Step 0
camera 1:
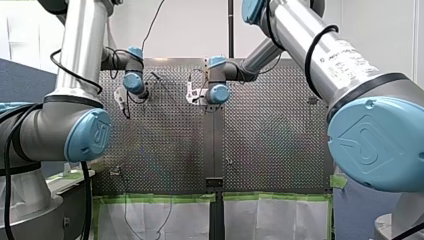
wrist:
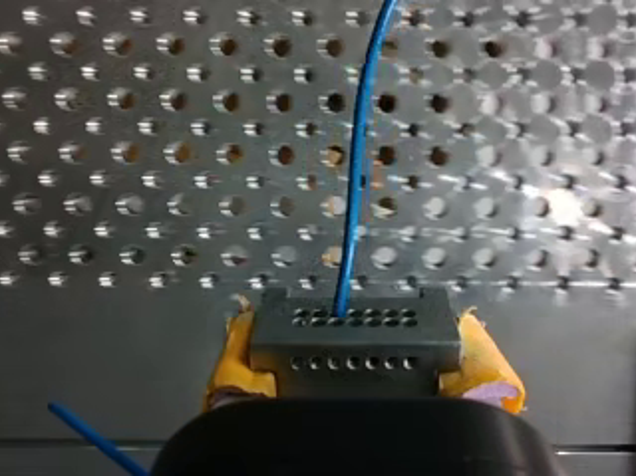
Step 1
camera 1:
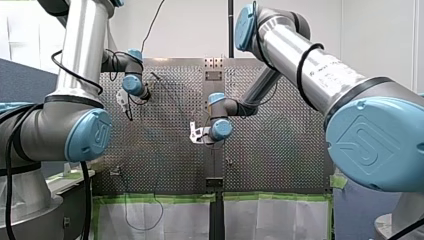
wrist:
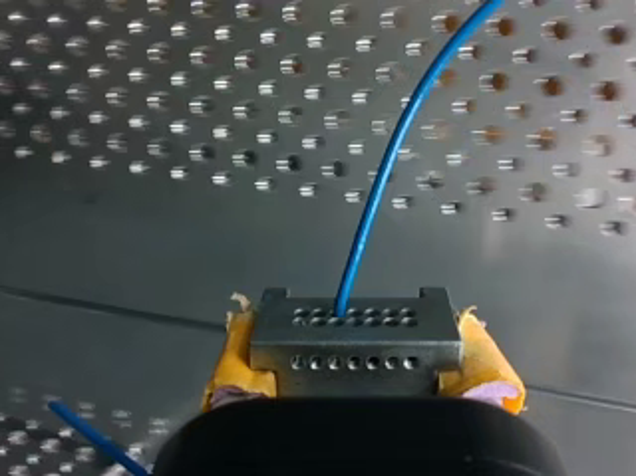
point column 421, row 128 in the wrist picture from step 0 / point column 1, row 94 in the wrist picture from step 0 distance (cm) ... 16.0
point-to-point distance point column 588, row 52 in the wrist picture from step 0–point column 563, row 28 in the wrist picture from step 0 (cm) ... 1.3
